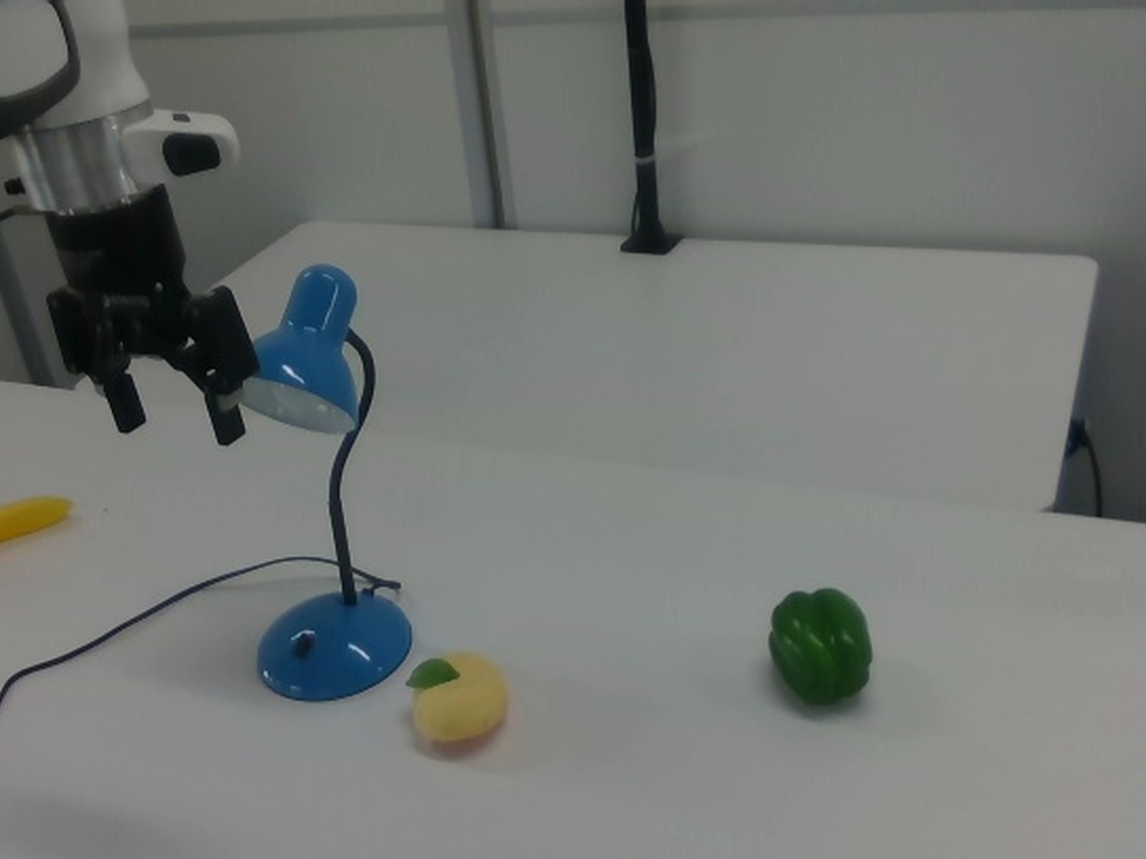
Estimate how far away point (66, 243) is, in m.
0.778
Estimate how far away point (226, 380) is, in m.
0.805
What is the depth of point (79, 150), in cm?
73.8
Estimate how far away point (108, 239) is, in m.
0.770
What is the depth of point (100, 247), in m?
0.771
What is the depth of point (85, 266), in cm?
78.0
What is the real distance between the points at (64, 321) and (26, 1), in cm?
24.1
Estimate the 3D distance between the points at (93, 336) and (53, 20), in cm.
24.7
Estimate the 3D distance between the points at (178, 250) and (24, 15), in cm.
17.6
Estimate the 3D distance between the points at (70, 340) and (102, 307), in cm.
4.8
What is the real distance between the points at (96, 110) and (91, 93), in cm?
0.9
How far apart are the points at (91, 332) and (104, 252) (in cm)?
11.3
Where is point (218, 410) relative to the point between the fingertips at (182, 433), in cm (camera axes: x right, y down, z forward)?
3.4, -1.3, -4.3
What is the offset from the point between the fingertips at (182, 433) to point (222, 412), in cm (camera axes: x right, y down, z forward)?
3.6, -1.1, -4.2
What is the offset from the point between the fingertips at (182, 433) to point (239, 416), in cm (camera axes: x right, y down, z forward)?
4.6, -0.9, -3.5
